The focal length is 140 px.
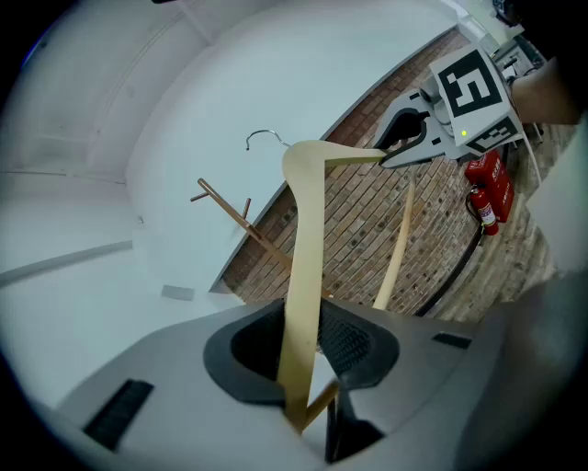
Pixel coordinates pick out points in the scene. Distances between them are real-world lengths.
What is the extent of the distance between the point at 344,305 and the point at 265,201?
660 mm

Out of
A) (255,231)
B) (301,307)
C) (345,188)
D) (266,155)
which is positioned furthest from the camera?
(345,188)

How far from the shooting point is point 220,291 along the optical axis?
2.997ft

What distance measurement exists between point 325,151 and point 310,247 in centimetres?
11.7

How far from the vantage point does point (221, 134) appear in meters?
0.656

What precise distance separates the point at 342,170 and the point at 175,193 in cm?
108.9

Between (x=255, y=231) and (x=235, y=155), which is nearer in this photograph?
(x=255, y=231)

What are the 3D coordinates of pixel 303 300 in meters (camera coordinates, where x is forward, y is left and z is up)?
(0.100, -0.006, -0.051)

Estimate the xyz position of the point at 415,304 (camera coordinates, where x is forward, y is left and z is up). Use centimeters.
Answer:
(78.0, -89.9, -53.1)

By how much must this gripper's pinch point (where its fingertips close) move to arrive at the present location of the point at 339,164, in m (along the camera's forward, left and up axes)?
(0.045, -0.045, 0.139)

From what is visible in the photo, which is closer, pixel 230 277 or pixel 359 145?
pixel 359 145

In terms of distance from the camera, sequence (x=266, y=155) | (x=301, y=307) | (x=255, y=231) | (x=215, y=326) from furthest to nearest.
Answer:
(x=266, y=155), (x=255, y=231), (x=301, y=307), (x=215, y=326)

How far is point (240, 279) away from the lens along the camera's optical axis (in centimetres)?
94.9

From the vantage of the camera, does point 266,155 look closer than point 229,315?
No

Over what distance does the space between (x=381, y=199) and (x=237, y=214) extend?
0.770 metres

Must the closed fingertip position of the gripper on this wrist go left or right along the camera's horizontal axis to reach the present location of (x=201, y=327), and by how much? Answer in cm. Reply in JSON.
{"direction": "left", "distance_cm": 5.8}

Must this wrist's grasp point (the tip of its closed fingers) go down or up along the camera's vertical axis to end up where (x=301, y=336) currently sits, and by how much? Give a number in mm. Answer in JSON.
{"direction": "down", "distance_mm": 24}

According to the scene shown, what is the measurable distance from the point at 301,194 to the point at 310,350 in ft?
0.434

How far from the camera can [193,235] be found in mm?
780

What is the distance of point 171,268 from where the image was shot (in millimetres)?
753

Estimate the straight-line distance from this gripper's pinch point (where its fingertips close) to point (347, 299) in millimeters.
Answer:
897

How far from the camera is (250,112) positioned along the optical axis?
24.15 inches

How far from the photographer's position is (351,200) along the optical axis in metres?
0.751

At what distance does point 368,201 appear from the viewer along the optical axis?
0.736 metres

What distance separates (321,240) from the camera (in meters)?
0.114

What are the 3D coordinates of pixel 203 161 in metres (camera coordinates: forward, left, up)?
(0.696, 0.561, 0.444)

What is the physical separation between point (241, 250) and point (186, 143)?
2.783ft
